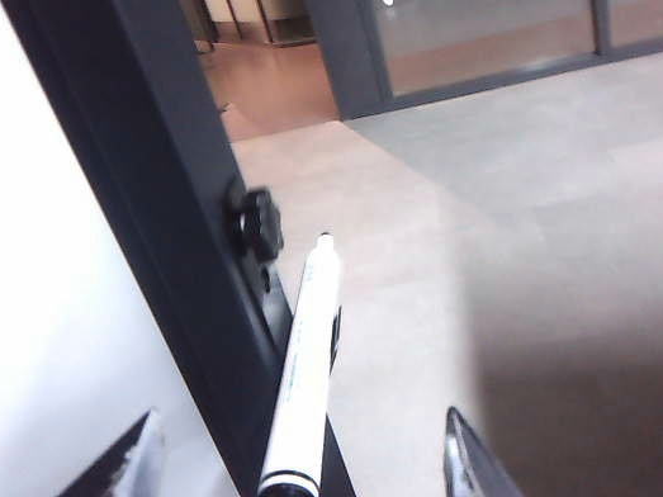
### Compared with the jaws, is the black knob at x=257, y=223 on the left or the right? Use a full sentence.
The side of the gripper that the black knob at x=257, y=223 is on is the left.

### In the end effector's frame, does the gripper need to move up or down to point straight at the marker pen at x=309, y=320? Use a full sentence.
In the gripper's frame, the vertical direction toward the marker pen at x=309, y=320 is down.

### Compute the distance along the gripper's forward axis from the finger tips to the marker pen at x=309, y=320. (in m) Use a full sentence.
The approach-axis offset between the TCP and the marker pen at x=309, y=320 is 0.09 m.

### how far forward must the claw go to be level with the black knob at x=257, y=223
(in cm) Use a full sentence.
Along where the gripper points, the separation between its tips and the black knob at x=257, y=223 is 8 cm.

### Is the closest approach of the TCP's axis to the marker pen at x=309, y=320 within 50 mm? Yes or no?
No.

